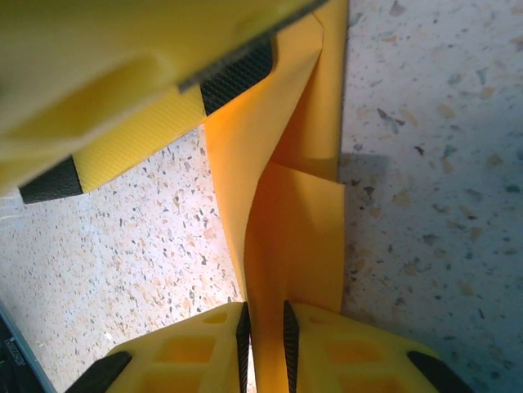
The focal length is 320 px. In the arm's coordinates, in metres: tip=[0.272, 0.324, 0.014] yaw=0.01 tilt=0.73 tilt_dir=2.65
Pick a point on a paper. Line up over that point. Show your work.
Paper: at (294, 237)
Where the gripper would land: (267, 318)
Offset right in the image ≈ 0.009 m
Offset up in the image ≈ 0.025 m
Image right, in the arm's axes = (cos(yaw), sin(yaw)) = (cos(0.01), sin(0.01)) = (1.000, 0.010)
Image up, in the arm's axes = (-sin(yaw), cos(yaw)) = (-0.010, 1.000)
Move = offset right × image right + offset up × image up = 0.009 × (1.000, 0.010) + 0.025 × (-0.010, 1.000) = (0.009, 0.025) m
New position = tip + move = (0.272, 0.324) + (0.009, 0.025) = (0.281, 0.349) m
Length of the move = √(0.009² + 0.025²) = 0.027 m
Lined up already (within 0.02 m)? 0.027 ≥ 0.02, so no
